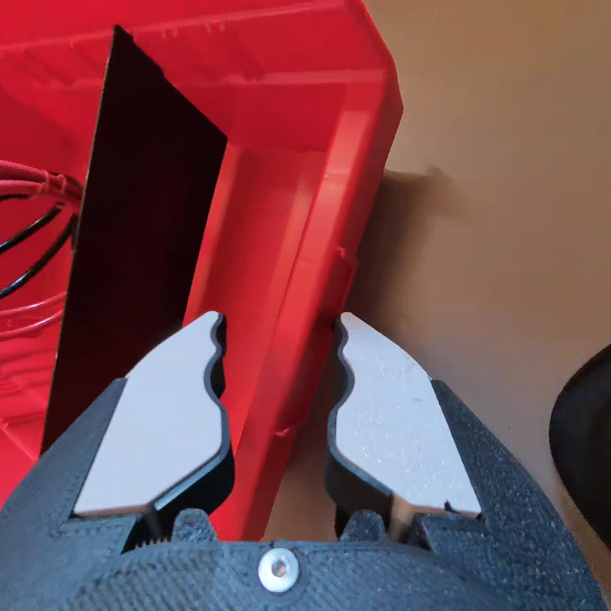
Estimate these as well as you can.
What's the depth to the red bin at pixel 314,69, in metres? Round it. Roughly 0.12 m from the viewpoint.
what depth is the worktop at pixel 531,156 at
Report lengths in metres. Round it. The worktop at pixel 531,156 sits about 0.15 m away.
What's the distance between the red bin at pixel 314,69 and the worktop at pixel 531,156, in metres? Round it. approx 0.09 m
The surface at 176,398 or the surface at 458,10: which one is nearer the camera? The surface at 176,398 is closest.
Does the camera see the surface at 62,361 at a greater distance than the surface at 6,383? No.
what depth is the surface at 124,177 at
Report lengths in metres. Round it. About 0.14 m from the camera.
